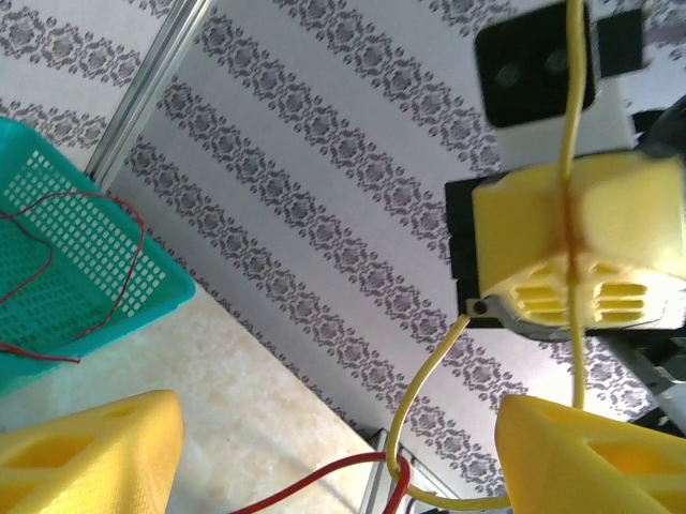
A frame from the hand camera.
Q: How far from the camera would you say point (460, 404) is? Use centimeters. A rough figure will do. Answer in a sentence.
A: Point (460, 404) has a depth from the camera of 73 centimeters.
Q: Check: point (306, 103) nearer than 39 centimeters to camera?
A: no
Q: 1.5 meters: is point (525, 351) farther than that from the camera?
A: no
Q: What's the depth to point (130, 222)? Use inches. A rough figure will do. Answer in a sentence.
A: The z-distance from the camera to point (130, 222) is 22 inches.
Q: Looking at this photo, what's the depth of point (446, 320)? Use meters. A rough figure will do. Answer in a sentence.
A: The distance from the camera to point (446, 320) is 0.71 meters.
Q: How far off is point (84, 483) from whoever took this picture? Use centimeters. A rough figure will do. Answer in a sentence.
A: Point (84, 483) is at a depth of 6 centimeters.
